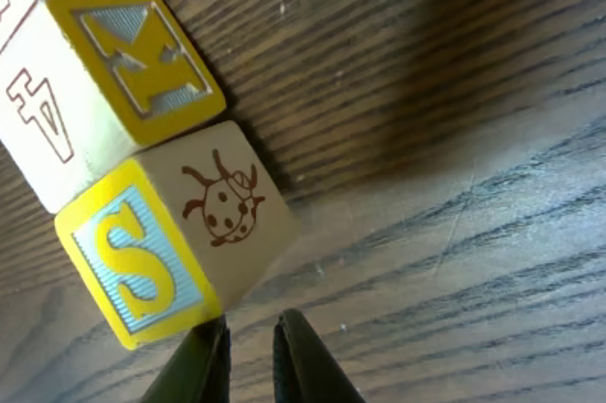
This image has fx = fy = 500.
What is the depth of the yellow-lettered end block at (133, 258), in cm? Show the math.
Actual span ≈ 3.1 cm
Edge pixels: (92, 188), (176, 332)
Span in pixels = √((176 − 92)² + (332 − 188)²) = 167 px
Depth = focal length × actual span / span in pixels = 500 × 3.1 / 167 = 9.3 cm
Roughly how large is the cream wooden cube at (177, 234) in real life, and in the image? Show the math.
Actual span ≈ 4.3 cm
Edge pixels: (88, 287), (270, 180)
Span in pixels = √((270 − 88)² + (287 − 180)²) = 211 px
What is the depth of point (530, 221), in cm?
9.7
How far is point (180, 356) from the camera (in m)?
0.073
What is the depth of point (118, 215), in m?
0.090
